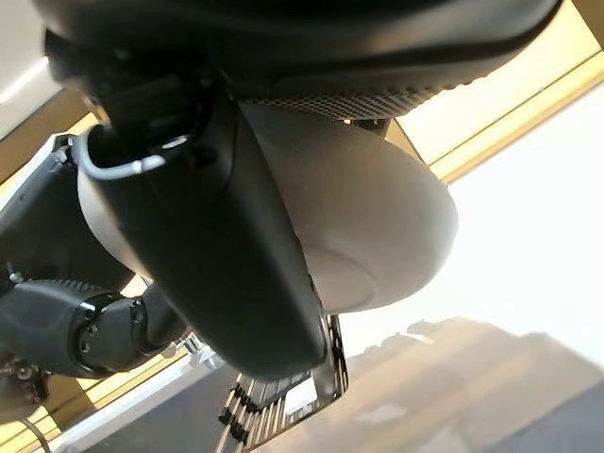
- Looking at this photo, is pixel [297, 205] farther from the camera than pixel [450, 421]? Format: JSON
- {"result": false}
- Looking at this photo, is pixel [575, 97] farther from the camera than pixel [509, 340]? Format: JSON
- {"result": true}
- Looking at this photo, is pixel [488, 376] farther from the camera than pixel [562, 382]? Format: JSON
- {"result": true}
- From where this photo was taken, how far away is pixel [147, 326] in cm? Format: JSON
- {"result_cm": 14.7}
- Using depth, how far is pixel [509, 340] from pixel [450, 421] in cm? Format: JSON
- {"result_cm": 9.0}
